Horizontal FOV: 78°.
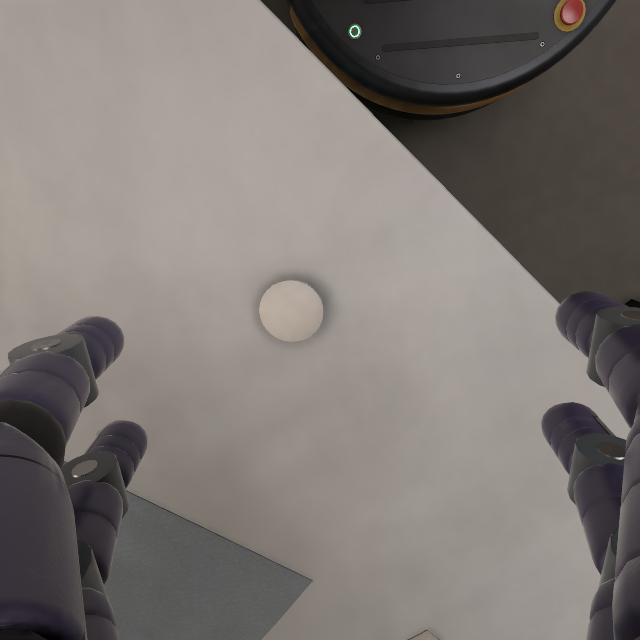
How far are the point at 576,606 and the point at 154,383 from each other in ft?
1.32

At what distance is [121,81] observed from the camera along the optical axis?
22.6 centimetres

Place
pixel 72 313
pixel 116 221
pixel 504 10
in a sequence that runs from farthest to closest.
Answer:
pixel 504 10 → pixel 72 313 → pixel 116 221

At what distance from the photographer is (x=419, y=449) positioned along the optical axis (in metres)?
0.30

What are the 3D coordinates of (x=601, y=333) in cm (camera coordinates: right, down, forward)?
(7.9, 0.4, 11.1)

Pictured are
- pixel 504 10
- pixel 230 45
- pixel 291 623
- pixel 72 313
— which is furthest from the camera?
pixel 504 10

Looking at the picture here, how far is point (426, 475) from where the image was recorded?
306mm

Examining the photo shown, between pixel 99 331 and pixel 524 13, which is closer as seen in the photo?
pixel 99 331

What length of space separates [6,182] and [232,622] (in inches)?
15.69

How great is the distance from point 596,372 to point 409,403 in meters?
0.18

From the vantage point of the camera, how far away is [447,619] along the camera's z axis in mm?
355

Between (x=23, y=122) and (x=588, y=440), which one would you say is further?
(x=23, y=122)

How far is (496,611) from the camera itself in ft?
1.15

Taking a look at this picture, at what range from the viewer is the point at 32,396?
8.9cm

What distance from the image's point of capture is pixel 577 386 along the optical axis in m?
0.28

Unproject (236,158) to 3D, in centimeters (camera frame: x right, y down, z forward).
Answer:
(-5.0, -9.7, 23.7)

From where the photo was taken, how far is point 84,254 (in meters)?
0.26

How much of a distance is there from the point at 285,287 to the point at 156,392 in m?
0.13

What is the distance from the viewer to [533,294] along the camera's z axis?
258mm

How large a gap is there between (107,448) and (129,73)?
0.21 metres

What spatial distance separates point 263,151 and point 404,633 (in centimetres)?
42.2

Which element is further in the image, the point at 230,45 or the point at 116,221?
the point at 116,221

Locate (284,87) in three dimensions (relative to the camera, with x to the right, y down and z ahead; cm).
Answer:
(-2.0, -13.2, 22.5)
